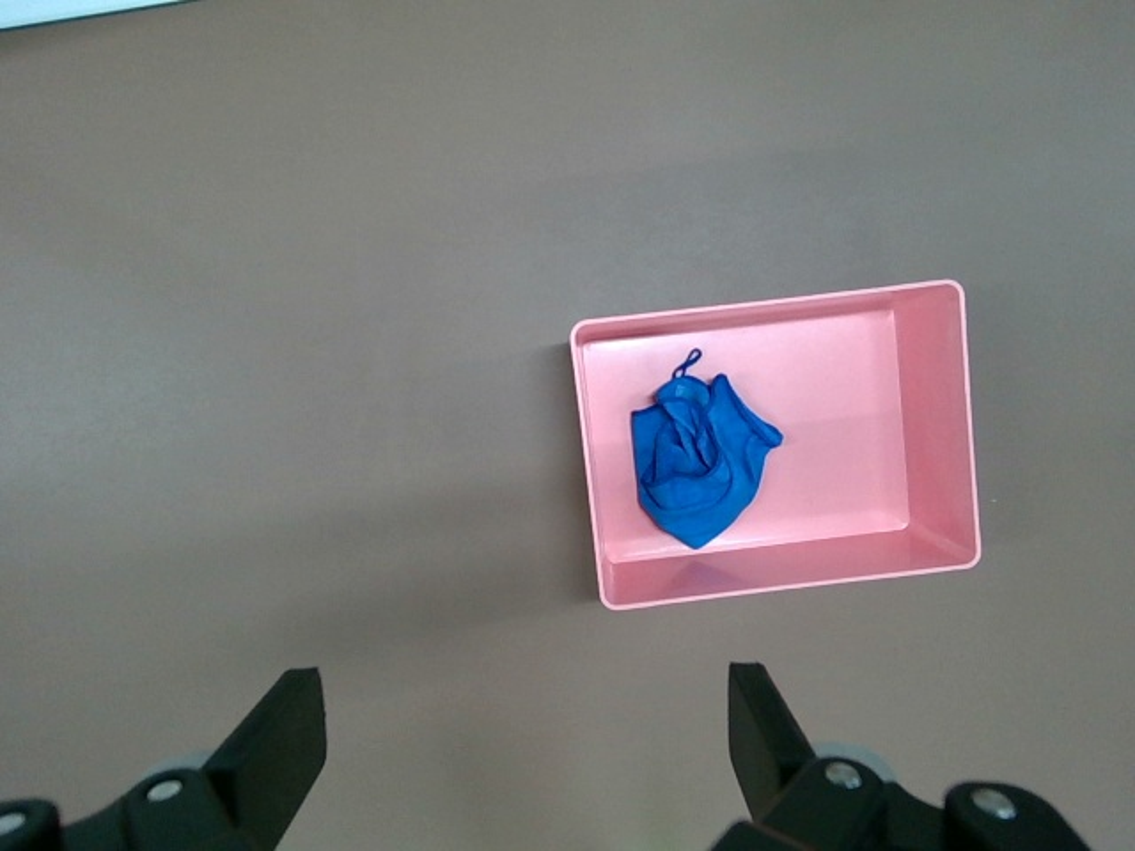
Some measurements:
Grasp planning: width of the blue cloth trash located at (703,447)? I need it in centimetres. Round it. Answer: 13 cm
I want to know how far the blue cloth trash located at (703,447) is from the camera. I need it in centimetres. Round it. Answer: 62 cm
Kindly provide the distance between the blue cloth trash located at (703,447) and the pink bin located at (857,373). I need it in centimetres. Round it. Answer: 17 cm
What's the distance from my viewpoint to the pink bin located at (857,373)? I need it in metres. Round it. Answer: 0.65 m
